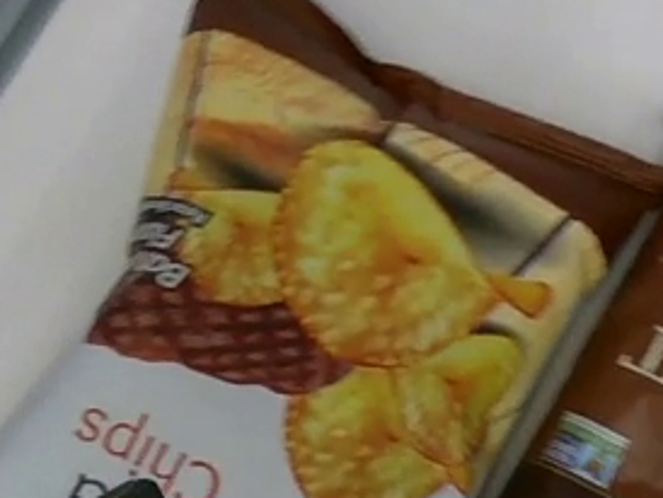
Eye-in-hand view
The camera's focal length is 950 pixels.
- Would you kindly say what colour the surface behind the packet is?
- White or pale grey
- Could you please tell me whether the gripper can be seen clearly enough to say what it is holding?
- No, only a small dark shape shows at the bottom edge, so it isn't clear whether the gripper is holding anything.
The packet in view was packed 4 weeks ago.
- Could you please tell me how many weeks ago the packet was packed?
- The packet was packed 4 weeks ago.
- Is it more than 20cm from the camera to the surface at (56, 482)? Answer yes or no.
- Yes
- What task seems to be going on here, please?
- Possibly handling a snack packet
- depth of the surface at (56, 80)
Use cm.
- 37.9cm
